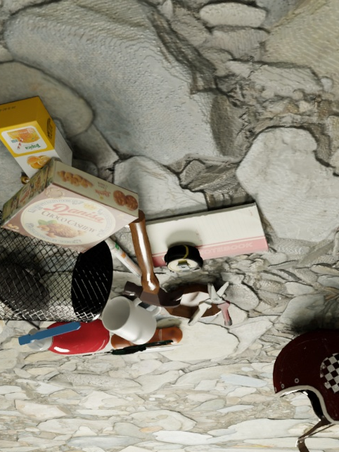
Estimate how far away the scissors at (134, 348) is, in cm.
136.0
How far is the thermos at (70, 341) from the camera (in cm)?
129.7
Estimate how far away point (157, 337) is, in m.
1.428
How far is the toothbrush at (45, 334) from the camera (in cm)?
114.4
